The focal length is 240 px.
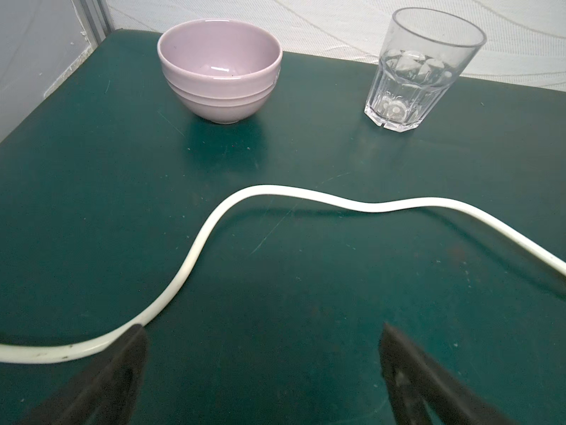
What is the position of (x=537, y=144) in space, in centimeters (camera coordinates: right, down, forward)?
(29.5, -7.5, 30.3)

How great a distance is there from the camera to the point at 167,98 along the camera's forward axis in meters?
0.262

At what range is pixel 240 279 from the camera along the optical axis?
0.166 m

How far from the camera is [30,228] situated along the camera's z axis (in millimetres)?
162

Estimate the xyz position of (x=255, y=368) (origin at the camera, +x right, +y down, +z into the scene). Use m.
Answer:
(-0.016, 0.085, 0.140)

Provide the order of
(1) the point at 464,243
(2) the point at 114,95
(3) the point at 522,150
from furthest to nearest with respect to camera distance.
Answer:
(3) the point at 522,150 → (2) the point at 114,95 → (1) the point at 464,243

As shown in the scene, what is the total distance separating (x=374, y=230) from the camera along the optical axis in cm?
20.4

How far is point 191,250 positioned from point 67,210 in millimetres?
109

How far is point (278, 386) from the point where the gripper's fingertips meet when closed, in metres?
0.061

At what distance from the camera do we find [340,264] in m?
0.184

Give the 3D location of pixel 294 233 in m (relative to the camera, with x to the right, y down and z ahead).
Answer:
(0.008, 0.015, 0.191)

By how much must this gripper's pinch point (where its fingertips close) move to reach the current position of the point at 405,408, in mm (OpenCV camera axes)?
(48, 12, -14)

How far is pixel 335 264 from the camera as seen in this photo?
18.3 cm

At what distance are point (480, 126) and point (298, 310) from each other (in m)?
0.316

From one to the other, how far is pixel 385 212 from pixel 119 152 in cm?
24.9

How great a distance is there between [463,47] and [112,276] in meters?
0.325

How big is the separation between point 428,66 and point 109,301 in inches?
12.41

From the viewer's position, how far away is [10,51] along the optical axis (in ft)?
0.787

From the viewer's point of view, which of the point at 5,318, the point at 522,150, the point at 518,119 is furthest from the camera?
the point at 518,119

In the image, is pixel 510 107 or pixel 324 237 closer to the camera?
pixel 324 237

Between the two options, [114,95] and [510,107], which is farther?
[510,107]

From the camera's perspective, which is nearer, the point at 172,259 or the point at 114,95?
the point at 172,259

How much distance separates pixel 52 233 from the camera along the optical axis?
16.2 cm

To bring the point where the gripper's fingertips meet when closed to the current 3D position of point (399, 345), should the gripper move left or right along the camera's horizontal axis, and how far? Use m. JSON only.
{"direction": "right", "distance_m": 0.049}

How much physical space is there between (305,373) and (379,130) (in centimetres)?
24.2

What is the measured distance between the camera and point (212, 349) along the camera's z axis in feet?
0.463

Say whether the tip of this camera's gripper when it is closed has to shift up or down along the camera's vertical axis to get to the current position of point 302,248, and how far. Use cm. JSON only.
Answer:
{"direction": "up", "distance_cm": 2.2}
